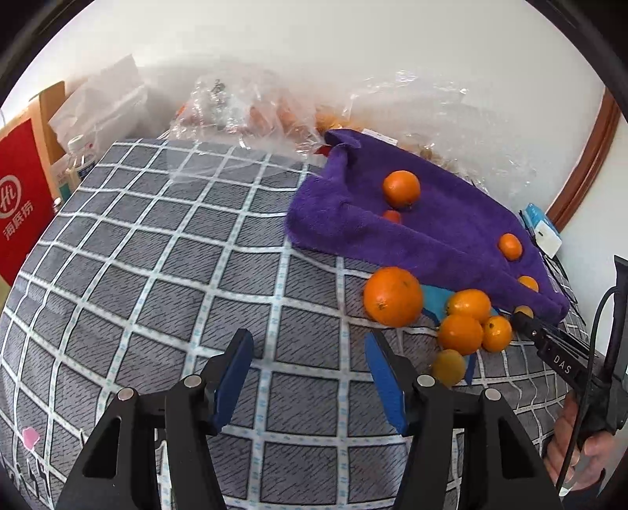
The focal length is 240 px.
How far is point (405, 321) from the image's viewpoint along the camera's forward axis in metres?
0.141

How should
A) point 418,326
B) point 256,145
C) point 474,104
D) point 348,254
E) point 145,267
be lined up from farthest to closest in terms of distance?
1. point 474,104
2. point 256,145
3. point 348,254
4. point 418,326
5. point 145,267

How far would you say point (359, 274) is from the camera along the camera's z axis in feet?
0.579

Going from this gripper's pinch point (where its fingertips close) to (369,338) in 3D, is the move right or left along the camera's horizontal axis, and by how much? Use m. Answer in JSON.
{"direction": "right", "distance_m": 0.028}

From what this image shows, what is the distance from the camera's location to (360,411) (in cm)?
11.4

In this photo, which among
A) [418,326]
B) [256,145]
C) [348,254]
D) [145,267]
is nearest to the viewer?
[145,267]

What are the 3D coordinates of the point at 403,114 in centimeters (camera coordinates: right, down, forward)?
(16.2, -27.5, 33.1)

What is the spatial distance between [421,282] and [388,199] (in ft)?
0.317

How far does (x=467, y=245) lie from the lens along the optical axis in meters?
0.239

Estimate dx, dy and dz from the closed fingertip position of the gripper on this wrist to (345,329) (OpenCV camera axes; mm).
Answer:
(22, 0, 13)

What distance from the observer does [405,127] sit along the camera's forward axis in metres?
0.343

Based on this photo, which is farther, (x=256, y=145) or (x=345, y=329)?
(x=256, y=145)

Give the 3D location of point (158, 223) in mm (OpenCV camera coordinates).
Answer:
(-120, -39, 161)

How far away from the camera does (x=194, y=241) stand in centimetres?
16.0

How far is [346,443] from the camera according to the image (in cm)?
10.1

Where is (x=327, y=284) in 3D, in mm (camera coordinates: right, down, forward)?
(12, 8, 165)

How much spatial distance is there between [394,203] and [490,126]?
38.8 centimetres

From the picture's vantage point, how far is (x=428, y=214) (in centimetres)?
25.5

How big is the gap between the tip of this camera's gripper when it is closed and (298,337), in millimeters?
7

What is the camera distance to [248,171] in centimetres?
22.3

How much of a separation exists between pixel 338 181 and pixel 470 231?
20.6cm

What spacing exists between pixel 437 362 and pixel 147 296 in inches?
7.37

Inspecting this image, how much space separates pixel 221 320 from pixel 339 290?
0.265ft

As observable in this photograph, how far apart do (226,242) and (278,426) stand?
0.412 ft

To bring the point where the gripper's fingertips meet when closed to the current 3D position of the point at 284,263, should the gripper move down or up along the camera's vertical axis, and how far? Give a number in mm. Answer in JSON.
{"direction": "up", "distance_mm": 41}

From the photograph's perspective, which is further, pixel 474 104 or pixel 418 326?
pixel 474 104

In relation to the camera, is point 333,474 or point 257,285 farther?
point 257,285
